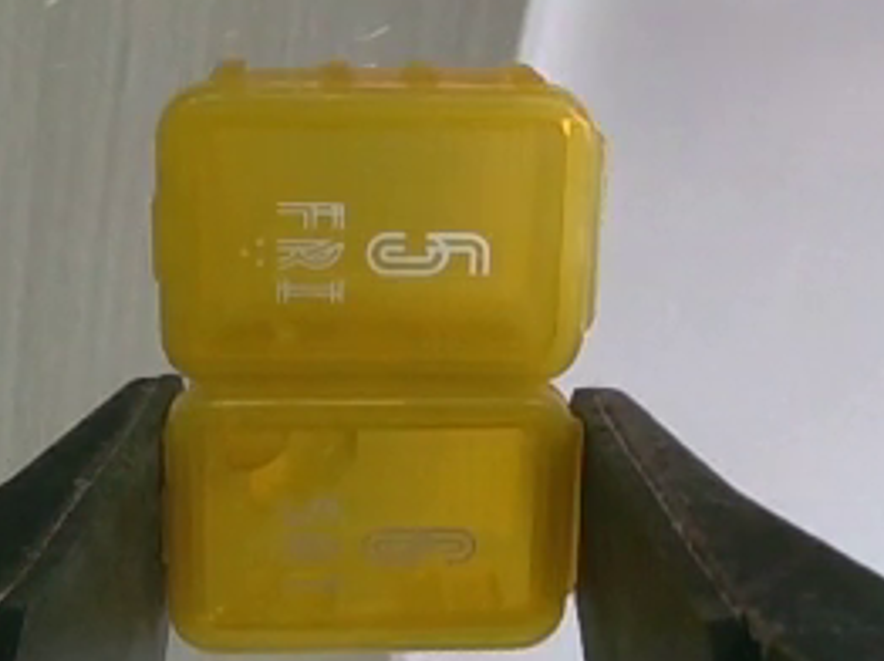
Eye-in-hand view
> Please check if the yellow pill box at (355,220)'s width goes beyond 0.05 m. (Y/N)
N.
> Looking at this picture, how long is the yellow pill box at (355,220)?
0.040 m.
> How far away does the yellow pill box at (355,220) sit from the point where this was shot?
0.121 m.
